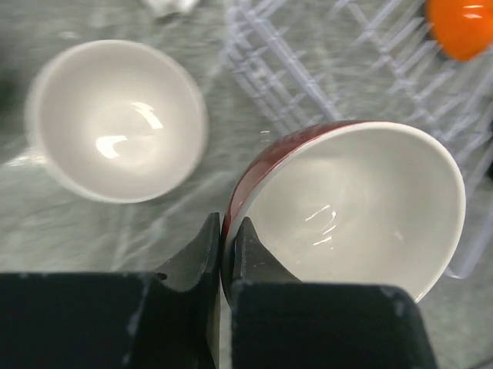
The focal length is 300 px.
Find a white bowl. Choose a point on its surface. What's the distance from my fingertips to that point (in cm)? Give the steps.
Where the fingertips would meet: pixel (233, 222), depth ≈ 14.9 cm
White bowl: pixel (117, 124), depth ≈ 25.6 cm
Forward = object depth − fingertip depth = 25.6 − 14.9 = 10.7 cm
Right of the fingertips ≈ -10.3 cm
Down from the fingertips ≈ -7.0 cm
Distance = √(forward² + right² + down²) = √(10.7² + (-10.3)² + (-7.0)²) = 16.4 cm
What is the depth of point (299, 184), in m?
0.18
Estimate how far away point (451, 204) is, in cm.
14.3
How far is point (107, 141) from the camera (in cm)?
25.4
